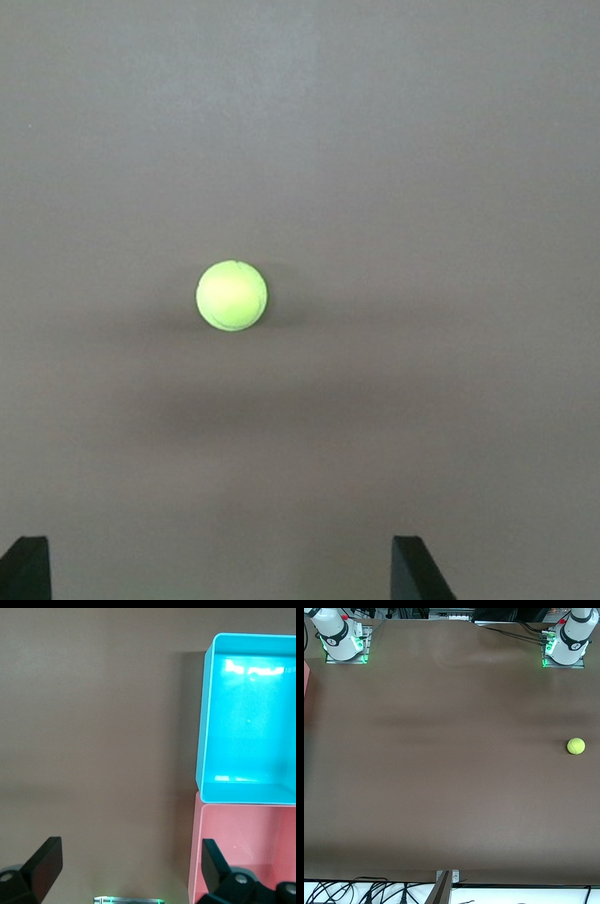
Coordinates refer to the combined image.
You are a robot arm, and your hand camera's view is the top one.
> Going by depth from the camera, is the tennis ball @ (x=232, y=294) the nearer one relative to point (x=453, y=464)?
yes
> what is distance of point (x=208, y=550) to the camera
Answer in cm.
roughly 63.4 centimeters
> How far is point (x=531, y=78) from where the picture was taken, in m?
roughly 0.549 meters
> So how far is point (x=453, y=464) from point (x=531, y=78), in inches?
roughly 15.3 inches
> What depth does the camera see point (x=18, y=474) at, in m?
roughly 0.601 meters
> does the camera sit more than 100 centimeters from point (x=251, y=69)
no
